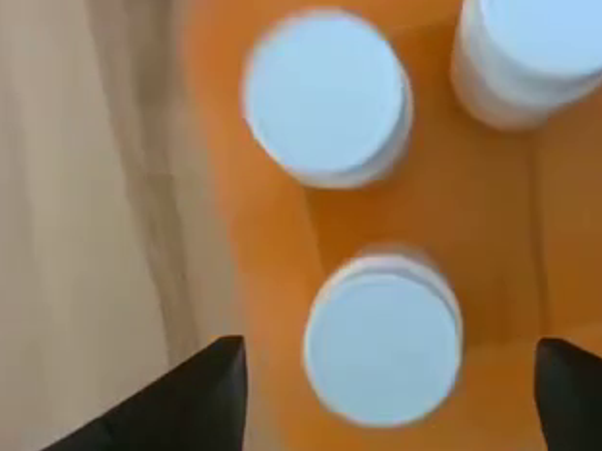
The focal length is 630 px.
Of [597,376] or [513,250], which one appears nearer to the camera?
[597,376]

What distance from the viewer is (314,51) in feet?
0.463

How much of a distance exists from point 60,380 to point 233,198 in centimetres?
9.5

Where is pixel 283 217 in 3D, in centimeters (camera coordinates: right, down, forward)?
(-0.6, -0.2, 21.7)

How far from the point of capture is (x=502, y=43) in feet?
0.438

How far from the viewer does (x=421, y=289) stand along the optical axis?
0.139 meters

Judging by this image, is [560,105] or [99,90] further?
[99,90]

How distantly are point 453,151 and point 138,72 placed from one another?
11.2 cm

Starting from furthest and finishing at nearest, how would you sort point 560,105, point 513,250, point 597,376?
point 513,250
point 560,105
point 597,376

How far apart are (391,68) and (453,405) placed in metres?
0.123

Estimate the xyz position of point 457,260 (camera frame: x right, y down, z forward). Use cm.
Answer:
(5.3, 1.2, 20.7)

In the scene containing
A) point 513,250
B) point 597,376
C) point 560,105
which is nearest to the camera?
point 597,376

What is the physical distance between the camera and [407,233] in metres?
0.210

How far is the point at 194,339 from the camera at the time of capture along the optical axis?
0.225 metres

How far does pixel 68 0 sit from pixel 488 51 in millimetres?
155

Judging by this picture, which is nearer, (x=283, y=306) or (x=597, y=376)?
(x=597, y=376)

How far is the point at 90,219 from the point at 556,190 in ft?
0.531

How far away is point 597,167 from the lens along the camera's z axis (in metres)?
0.198

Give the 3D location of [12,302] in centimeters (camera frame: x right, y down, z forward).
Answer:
(-10.7, 2.9, 23.7)

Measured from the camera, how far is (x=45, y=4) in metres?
0.228

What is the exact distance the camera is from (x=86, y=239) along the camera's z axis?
0.756ft

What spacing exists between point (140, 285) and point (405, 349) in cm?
12.0

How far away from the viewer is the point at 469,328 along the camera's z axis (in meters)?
0.208
